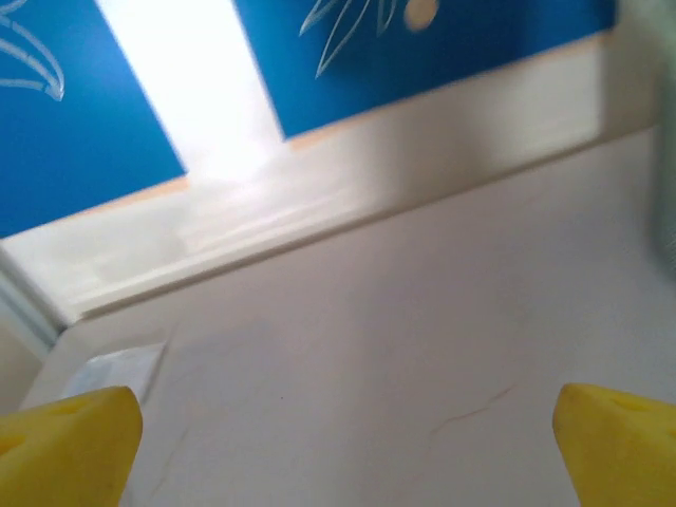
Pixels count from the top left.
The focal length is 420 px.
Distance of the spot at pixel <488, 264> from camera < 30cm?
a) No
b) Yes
a)
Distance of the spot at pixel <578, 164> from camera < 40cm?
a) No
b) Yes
a)
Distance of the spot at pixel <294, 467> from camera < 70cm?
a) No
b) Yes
b)
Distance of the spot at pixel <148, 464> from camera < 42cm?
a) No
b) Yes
b)
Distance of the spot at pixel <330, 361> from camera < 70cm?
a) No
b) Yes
b)
